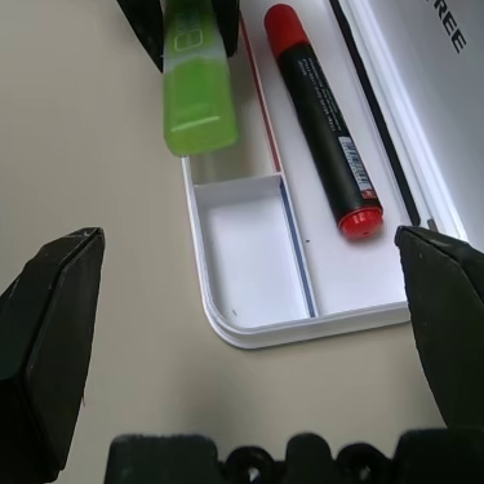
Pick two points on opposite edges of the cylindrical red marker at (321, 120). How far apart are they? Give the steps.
Real size ~ 1.7 cm
Edge pixels: (302, 128), (341, 113)
Size in the image = sqrt((341 - 302)**2 + (128 - 113)**2) = 42 px
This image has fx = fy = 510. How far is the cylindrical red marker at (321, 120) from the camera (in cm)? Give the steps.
Depth = focal length * real size / size in the image = 510 * 1.7 / 42 = 20.6 cm
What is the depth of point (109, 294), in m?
0.199
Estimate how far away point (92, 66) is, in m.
0.254
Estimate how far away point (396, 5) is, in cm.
20.7
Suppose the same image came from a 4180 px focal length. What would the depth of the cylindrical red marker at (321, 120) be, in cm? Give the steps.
Depth = focal length * real size / size in the image = 4180 * 1.7 / 42 = 169.2 cm
